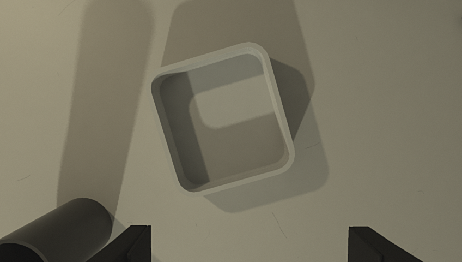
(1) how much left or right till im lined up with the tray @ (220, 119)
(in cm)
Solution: left by 2.0 cm
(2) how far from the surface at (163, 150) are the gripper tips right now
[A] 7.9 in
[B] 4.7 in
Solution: [A] 7.9 in
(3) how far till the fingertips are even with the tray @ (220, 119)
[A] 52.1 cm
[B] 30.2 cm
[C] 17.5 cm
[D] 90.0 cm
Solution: [C] 17.5 cm
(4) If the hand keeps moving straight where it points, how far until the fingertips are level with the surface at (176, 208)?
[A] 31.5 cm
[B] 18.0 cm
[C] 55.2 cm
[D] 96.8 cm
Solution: [B] 18.0 cm
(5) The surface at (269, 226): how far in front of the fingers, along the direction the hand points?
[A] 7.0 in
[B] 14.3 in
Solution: [A] 7.0 in
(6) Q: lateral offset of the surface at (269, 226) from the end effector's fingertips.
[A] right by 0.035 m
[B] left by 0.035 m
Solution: [A] right by 0.035 m
